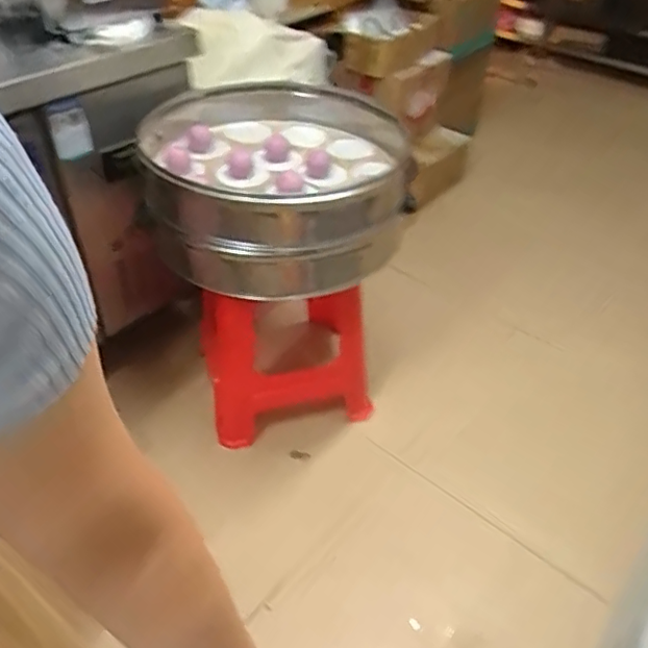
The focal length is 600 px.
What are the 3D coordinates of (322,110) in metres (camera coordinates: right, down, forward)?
(-0.004, -0.498, 1.395)

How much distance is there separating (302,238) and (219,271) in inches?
6.90

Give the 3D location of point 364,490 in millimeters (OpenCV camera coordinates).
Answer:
(93, 383, 1377)

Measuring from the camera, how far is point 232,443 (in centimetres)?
142.6

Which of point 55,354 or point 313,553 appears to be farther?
point 313,553

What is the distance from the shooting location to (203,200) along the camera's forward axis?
41.61 inches

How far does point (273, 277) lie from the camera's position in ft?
3.77

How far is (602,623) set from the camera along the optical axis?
1.05m

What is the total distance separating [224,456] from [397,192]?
773mm

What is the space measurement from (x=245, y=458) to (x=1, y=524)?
3.746 ft

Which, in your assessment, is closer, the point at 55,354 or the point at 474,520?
the point at 55,354

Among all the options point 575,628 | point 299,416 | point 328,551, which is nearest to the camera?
point 575,628

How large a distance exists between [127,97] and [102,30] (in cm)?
16.4

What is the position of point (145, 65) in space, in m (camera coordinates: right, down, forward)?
(-0.376, -0.545, 1.255)

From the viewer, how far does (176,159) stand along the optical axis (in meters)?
1.21

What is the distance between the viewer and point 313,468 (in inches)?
55.98

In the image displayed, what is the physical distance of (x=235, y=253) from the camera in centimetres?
106.1

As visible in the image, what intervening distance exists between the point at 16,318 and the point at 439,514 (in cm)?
123.7

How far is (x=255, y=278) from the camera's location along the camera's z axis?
1.14 metres

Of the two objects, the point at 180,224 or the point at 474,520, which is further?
the point at 474,520

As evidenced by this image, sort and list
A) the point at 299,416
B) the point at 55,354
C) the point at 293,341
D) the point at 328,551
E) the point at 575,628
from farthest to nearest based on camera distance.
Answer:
the point at 293,341 → the point at 299,416 → the point at 328,551 → the point at 575,628 → the point at 55,354

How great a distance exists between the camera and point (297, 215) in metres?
1.08

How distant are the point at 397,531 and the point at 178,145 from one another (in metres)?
0.95
